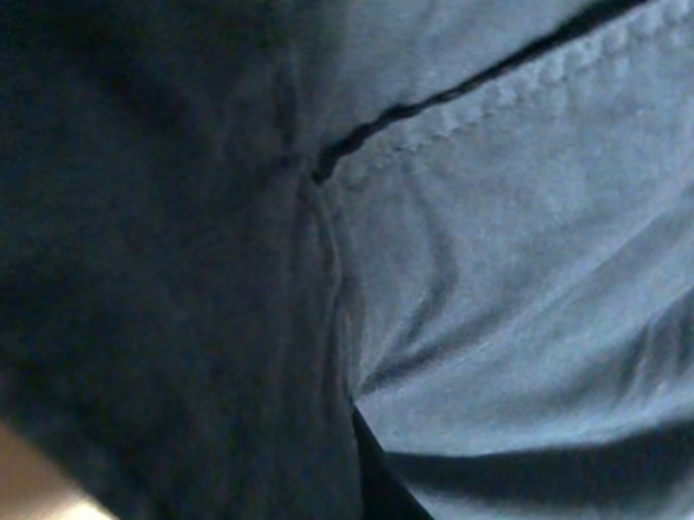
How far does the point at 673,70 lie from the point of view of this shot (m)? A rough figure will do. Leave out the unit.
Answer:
0.14
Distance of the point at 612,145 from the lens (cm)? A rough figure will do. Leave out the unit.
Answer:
13
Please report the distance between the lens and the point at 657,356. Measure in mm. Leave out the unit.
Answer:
179
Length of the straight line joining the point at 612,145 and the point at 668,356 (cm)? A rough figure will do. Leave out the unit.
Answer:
9
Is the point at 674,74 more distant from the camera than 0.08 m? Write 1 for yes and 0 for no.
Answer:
1
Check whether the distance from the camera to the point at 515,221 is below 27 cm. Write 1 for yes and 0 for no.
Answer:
1
